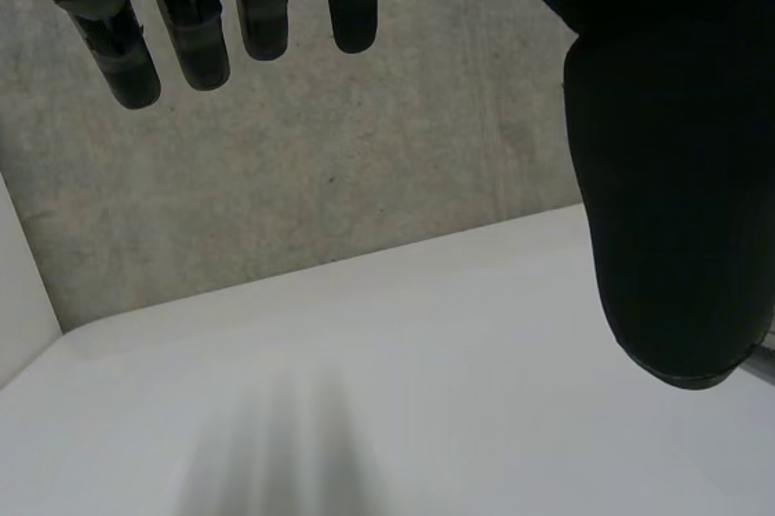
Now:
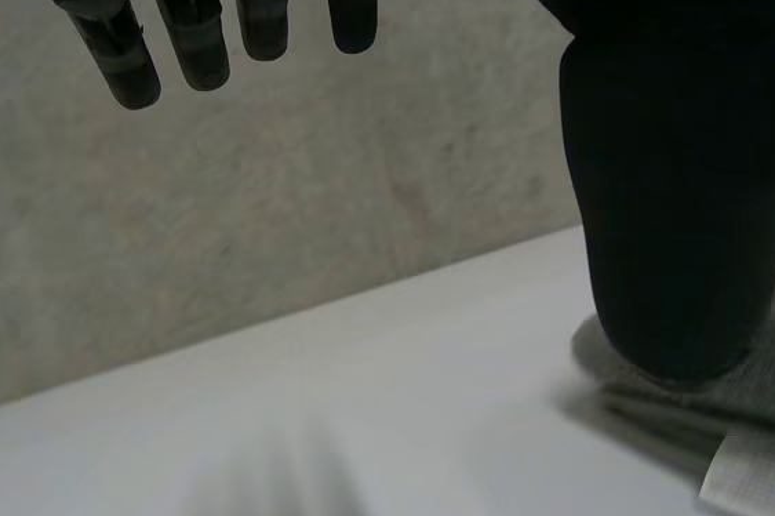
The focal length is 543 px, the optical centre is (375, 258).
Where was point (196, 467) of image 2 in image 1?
[320, 370]
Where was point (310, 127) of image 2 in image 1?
[422, 59]
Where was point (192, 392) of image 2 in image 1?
[302, 310]
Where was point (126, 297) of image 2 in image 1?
[236, 220]
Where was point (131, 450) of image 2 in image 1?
[253, 354]
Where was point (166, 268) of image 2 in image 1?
[274, 194]
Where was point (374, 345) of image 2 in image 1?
[483, 277]
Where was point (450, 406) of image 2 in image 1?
[574, 332]
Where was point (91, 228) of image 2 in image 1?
[207, 151]
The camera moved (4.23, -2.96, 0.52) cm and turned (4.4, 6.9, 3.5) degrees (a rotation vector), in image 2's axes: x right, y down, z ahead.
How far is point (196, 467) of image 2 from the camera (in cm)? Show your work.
Match in image 1: (320, 370)
Lens distortion: small
Without the rotation = (320, 370) rotated by (-4.4, -6.9, -3.5) degrees = (260, 422)
Shift in x = 260 − 196 = 64 px
Pixels from centre = 260 − 375 = -115 px
Depth = (focal length × move right − pixels from centre × move ahead) ÷ shift = (543 × 4.23 − (-115) × 0.52) ÷ 64 = (2296.89 − (-59.8)) ÷ 64 = 2356.69 ÷ 64 = 36.8 cm
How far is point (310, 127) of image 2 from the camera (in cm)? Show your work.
Match in image 1: (422, 59)
Lens distortion: small
Without the rotation = (422, 59) rotated by (-4.4, -6.9, -3.5) degrees = (345, 105)
Shift in x = 345 − 310 = 35 px
Pixels from centre = 345 − 375 = -30 px
Depth = (focal length × move right − pixels from centre × move ahead) ÷ shift = (543 × 4.23 − (-30) × 0.52) ÷ 35 = (2296.89 − (-15.6)) ÷ 35 = 2312.49 ÷ 35 = 66.1 cm
